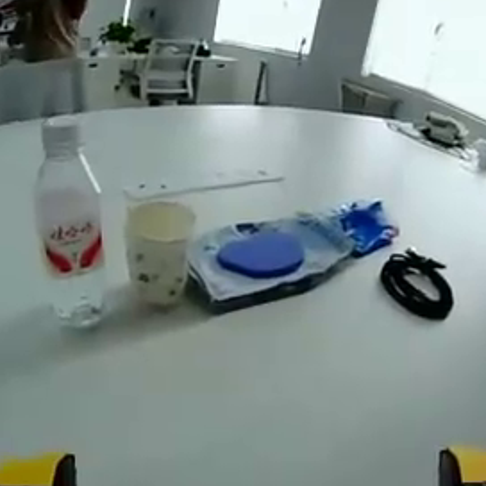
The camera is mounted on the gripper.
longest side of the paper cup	9.9 centimeters
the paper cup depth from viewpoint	33.4 centimeters
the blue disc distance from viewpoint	43.5 centimeters
